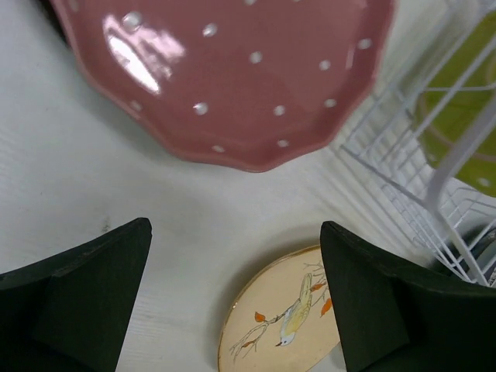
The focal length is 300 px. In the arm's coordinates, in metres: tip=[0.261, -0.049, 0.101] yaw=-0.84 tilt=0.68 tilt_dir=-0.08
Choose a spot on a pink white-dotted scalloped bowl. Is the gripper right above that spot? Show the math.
Pink white-dotted scalloped bowl: pixel (243, 84)
Spot straight below the gripper: (176, 169)
Gap right in the picture ≈ 0.031 m
Gap up in the picture ≈ 0.060 m
Picture right, in the arm's axes = (cos(yaw), sin(yaw)) = (cos(-0.84), sin(-0.84)) = (0.667, -0.745)
Picture up, in the arm's axes = (-sin(yaw), cos(yaw)) = (0.745, 0.667)
Move = gap right * picture right + gap up * picture up = 0.031 * (0.667, -0.745) + 0.060 * (0.745, 0.667) = (0.065, 0.017) m
Target = tip + move = (0.261, -0.049) + (0.065, 0.017) = (0.326, -0.032) m
Length of the move = sqrt(0.065^2 + 0.017^2) = 0.067 m
Lined up (within 0.02 m)? 0.067 >= 0.02, so no
